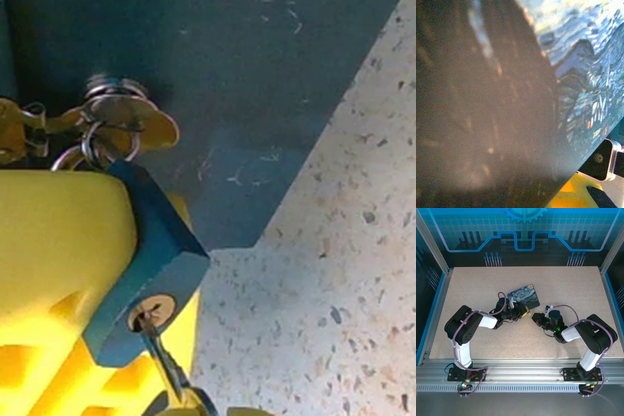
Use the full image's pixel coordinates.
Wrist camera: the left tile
Can you tell if the surface at <214, 325> is closer to the camera than the padlock at pixel <151, 256>?
A: Yes
B: No
B: No
If I'm looking through this camera, how far away is the surface at <202, 366>?
A: 39.4 centimeters
B: 23.5 centimeters
B: 23.5 centimeters
Using depth, how far is the surface at <202, 366> from the padlock at pixel <151, 256>?
A: 25.1 centimeters
B: 13.8 centimeters
B: 13.8 centimeters
Of the two, the surface at <381, 188> and the surface at <152, 63>, which is closest to the camera?
A: the surface at <381, 188>
B: the surface at <152, 63>
B: the surface at <152, 63>
How far into the scene is the surface at <361, 36>, counting from the camera?
A: 11.3 centimeters
B: 63.3 centimeters
C: 20.1 centimeters
D: 35.7 centimeters
A: 11.3 centimeters
